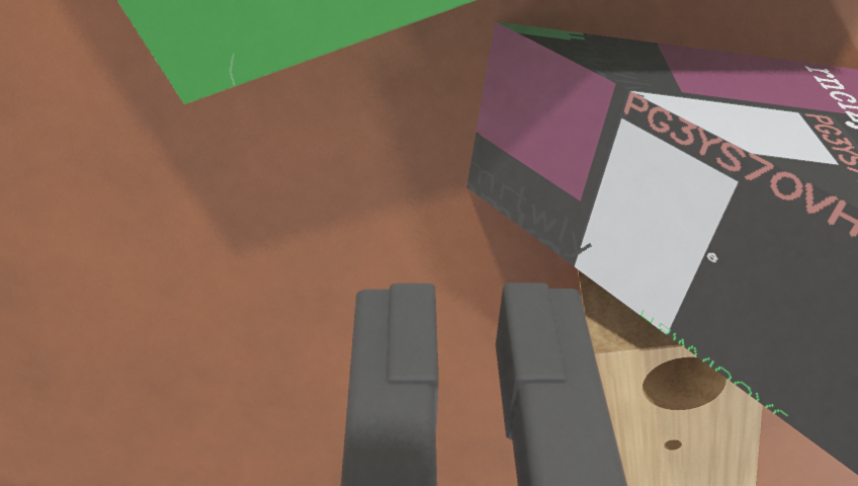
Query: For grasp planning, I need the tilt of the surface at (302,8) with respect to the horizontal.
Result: about 0°
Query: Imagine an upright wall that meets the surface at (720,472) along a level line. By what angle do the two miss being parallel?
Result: about 90°
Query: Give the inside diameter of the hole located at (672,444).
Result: about 6 millimetres
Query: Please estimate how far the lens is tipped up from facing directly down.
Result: about 38°
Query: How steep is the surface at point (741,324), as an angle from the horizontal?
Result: about 47°
